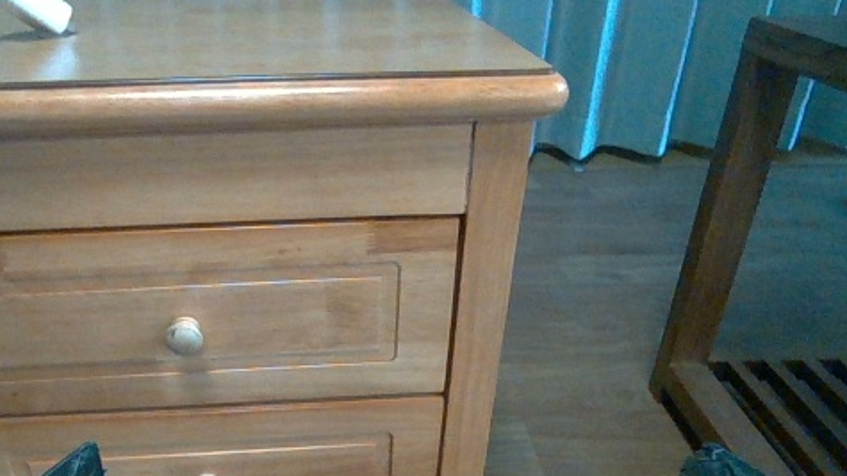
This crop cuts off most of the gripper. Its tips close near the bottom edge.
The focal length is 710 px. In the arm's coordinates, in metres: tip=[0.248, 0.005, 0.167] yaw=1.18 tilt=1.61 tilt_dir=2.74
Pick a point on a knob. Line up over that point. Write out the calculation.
Knob: pixel (184, 336)
Where the gripper would land: below the image
Error right in the image ≈ -0.106 m
Error up in the image ≈ 0.327 m
Image right, in the arm's axes = (cos(yaw), sin(yaw)) = (cos(1.18), sin(1.18)) = (0.381, 0.925)
Image up, in the arm's axes = (-sin(yaw), cos(yaw)) = (-0.925, 0.381)
Move = error right × image right + error up × image up = -0.106 × (0.381, 0.925) + 0.327 × (-0.925, 0.381) = (-0.343, 0.027) m
New position = tip + move = (0.248, 0.005) + (-0.343, 0.027) = (-0.095, 0.032) m
Length of the move = √((-0.343)² + 0.027²) = 0.344 m
Already lined up (within 0.02 m)? 0.344 ≥ 0.02, so no
